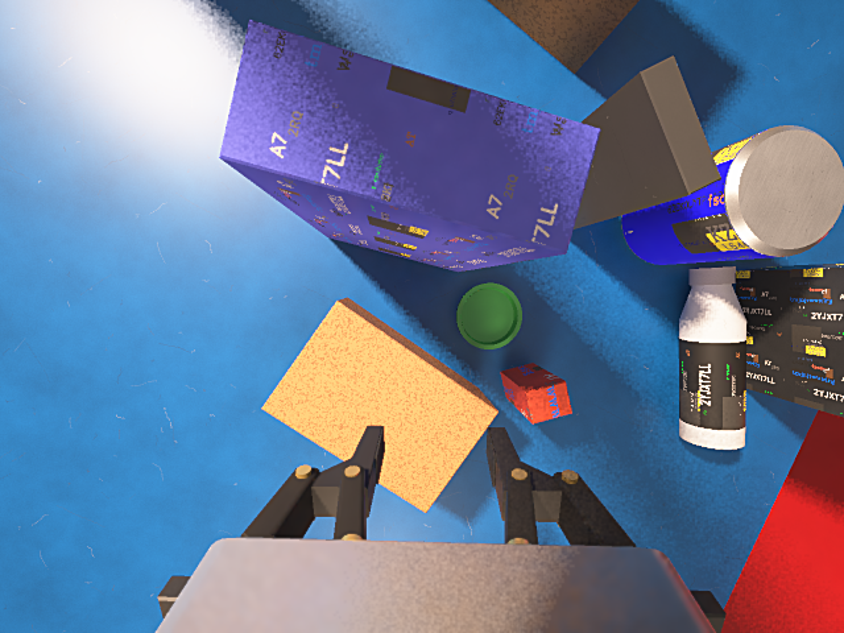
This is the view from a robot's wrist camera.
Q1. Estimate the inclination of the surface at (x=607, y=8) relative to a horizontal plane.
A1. About 90°.

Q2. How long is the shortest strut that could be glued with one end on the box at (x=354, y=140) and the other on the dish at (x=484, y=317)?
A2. About 1.6 centimeters.

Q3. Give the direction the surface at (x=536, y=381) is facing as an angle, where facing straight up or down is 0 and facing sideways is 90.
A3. About 89°.

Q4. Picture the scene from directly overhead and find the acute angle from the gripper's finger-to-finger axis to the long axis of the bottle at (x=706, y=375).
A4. About 86°.

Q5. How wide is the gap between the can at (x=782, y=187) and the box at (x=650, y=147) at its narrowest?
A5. About 3.3 centimeters.

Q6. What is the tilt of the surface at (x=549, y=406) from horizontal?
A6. About 0°.

